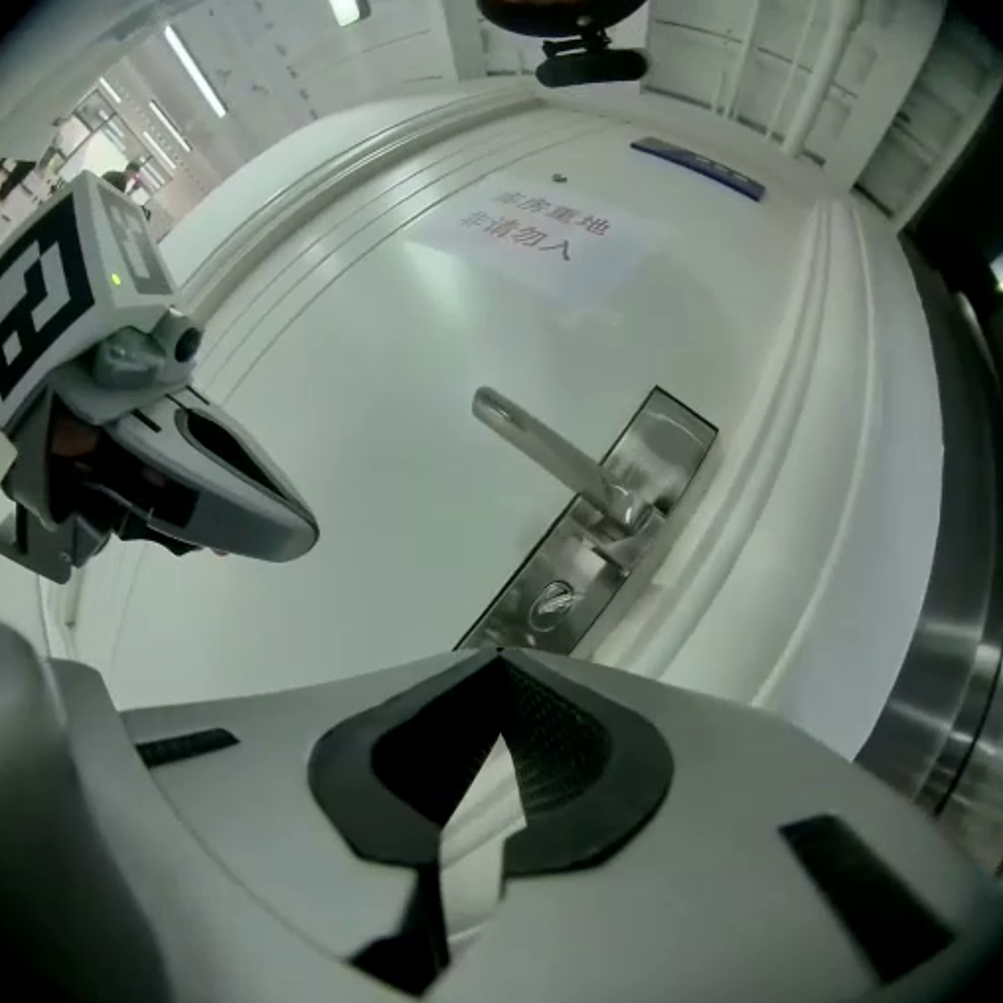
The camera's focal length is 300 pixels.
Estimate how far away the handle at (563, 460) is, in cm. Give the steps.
True size: about 11.1 cm
Opposite edges: (475, 395), (622, 504)
Size in the image = sqrt((622 - 475)^2 + (504 - 395)^2) = 183 px
Depth = focal length * true size / size in the image = 300 * 11.1 / 183 = 18.2 cm
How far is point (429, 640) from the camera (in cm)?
22.2
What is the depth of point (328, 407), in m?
0.283
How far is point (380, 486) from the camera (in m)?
0.256
